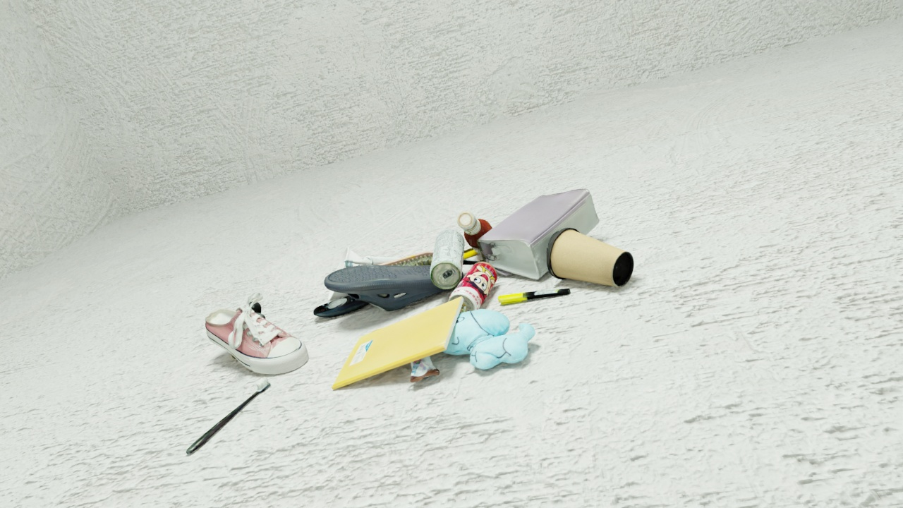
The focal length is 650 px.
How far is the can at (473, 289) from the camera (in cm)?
114.5
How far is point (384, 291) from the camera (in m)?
1.183
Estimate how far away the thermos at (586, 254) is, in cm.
109.7
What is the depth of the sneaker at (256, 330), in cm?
115.3
